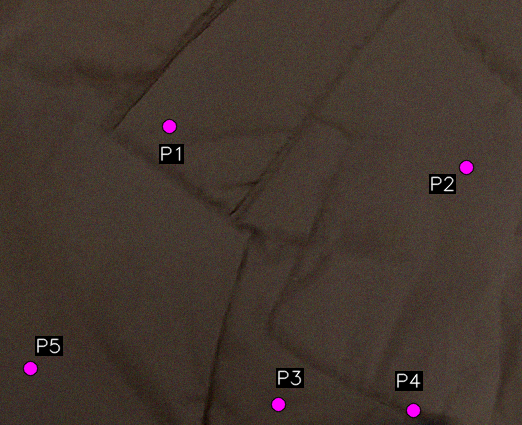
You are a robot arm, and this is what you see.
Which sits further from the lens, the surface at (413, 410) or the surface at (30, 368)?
surface at (413, 410)
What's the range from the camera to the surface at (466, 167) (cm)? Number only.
14.9
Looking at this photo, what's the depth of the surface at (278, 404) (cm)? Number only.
10.3
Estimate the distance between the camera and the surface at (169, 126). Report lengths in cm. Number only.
10.9
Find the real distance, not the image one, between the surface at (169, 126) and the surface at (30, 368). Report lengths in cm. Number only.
5.9
